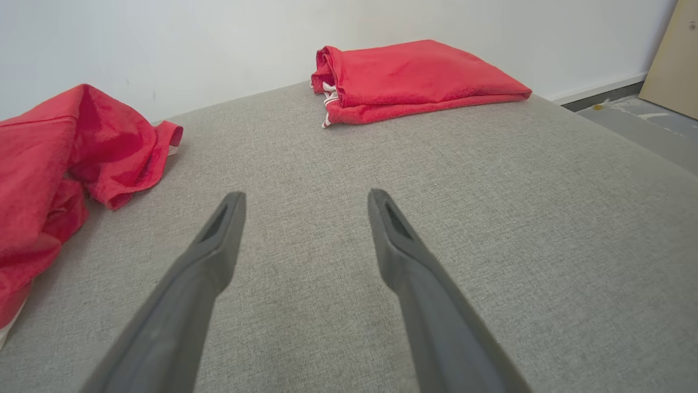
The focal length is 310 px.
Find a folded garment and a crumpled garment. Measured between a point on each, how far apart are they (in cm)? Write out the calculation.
Folded garment: pixel (411, 77), depth: about 33.3 cm
Crumpled garment: pixel (12, 192), depth: about 19.0 cm
Gap in the image plane: about 32.5 cm
Depth gap = 33.3 - 19.0 = 14.3 cm
Distance = sqrt(gap in the image plane^2 + depth gap^2) = sqrt(32.5^2 + 14.3^2) = 35.5 cm
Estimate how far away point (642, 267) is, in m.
0.164
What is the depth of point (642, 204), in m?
0.196
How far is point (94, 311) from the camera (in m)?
0.190
